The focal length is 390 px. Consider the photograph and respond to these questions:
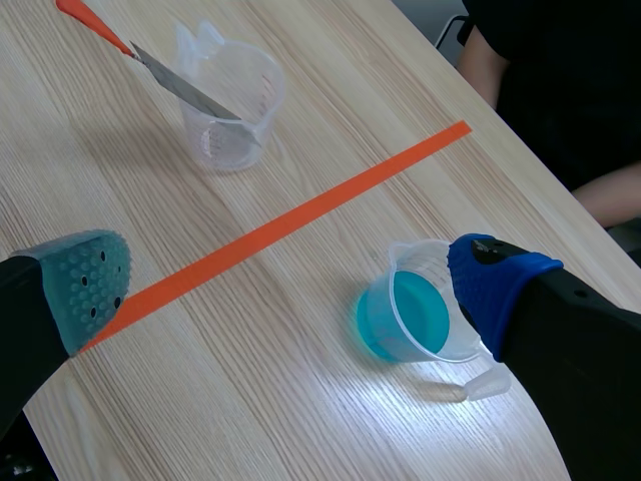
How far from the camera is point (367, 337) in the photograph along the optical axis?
33.6cm

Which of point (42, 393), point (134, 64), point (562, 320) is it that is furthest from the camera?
point (134, 64)

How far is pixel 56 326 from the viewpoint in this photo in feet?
0.280

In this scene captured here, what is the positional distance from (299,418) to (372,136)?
0.309 meters

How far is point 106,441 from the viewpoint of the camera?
0.268 metres

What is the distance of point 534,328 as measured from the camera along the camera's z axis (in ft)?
0.269

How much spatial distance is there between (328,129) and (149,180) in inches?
7.77

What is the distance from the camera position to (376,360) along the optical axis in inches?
13.65

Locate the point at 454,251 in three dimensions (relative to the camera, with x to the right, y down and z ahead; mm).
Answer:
(36, 4, 111)

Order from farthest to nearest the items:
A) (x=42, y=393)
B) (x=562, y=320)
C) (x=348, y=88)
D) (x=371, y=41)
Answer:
(x=371, y=41) > (x=348, y=88) > (x=42, y=393) > (x=562, y=320)

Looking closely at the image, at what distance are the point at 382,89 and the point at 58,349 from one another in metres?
0.481

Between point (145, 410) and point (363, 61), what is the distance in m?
0.458

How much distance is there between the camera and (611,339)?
0.064 m

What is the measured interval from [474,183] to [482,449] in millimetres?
287

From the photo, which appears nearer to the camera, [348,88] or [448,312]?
[448,312]

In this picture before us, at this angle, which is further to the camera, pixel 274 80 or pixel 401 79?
pixel 401 79

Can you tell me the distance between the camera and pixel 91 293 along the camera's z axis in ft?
0.308

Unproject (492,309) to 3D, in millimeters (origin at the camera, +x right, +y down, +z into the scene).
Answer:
(40, 17, 95)

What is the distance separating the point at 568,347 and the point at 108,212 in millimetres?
352

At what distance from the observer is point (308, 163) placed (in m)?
0.416

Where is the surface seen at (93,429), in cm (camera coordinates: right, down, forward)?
(-16.2, 13.3, 26.9)

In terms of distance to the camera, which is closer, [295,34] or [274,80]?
[274,80]

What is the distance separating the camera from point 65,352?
8.9 cm
